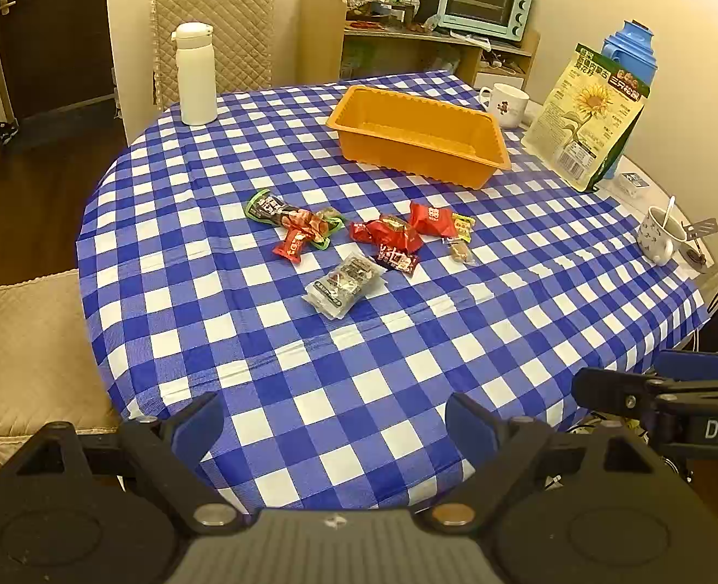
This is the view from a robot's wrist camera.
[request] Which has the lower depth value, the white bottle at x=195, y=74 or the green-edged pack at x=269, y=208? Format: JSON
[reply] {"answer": "green-edged pack"}
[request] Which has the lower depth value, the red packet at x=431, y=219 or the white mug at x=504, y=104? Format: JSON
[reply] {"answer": "red packet"}
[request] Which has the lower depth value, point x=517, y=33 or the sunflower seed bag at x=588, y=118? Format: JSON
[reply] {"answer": "sunflower seed bag at x=588, y=118"}
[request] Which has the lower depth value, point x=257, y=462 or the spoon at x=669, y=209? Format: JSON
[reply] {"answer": "point x=257, y=462"}
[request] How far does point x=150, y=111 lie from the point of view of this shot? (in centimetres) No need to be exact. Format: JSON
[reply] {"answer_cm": 136}
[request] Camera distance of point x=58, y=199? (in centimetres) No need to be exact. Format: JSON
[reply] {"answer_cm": 159}
